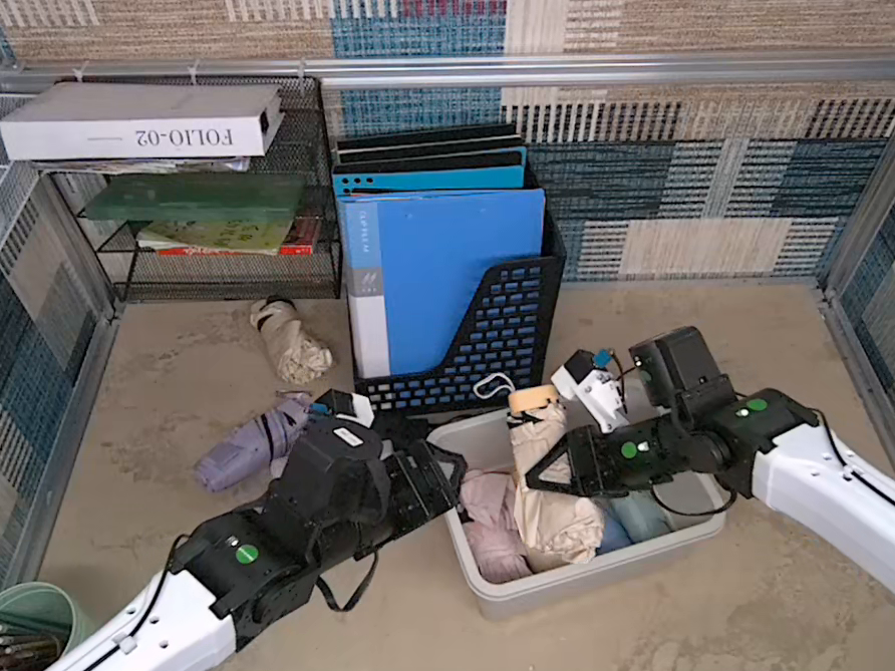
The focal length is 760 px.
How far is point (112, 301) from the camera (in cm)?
123.3
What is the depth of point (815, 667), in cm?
85.6
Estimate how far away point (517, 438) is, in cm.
81.2
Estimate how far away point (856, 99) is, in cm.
102.5
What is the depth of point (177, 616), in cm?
49.4
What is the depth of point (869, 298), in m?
1.191
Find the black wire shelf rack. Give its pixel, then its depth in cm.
(266, 226), 104.0 cm
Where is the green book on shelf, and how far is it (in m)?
(141, 198), 0.994 m
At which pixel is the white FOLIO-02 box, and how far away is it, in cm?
(217, 124), 80.5 cm
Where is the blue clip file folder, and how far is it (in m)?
(417, 263), 0.917 m
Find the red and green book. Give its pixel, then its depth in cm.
(298, 237), 103.4 cm
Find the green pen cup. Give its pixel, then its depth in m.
(28, 607), 0.783 m
